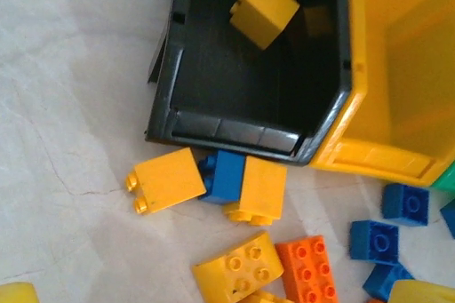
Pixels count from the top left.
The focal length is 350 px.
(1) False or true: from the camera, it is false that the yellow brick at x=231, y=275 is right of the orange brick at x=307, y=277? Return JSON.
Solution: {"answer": "true"}
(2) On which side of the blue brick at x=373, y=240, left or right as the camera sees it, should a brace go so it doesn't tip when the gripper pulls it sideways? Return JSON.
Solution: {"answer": "left"}
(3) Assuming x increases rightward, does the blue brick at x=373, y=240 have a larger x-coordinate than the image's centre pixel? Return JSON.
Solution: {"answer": "yes"}
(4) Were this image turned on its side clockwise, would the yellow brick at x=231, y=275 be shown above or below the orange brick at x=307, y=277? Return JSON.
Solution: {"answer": "above"}
